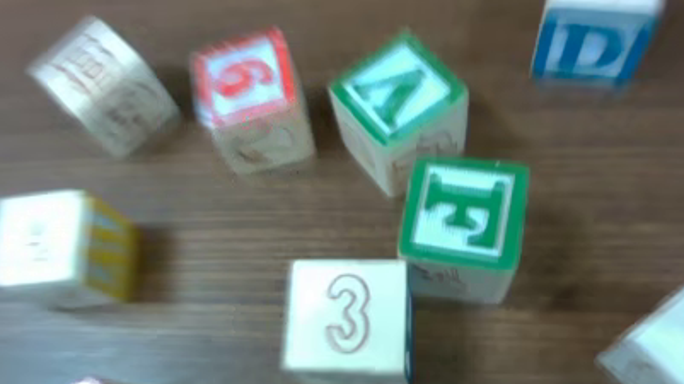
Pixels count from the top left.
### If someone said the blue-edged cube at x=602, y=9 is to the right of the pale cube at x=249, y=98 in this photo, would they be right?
yes

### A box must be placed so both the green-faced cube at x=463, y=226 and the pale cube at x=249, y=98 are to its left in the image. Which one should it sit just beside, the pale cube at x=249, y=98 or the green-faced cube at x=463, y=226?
the green-faced cube

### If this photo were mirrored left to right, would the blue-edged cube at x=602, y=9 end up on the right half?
no

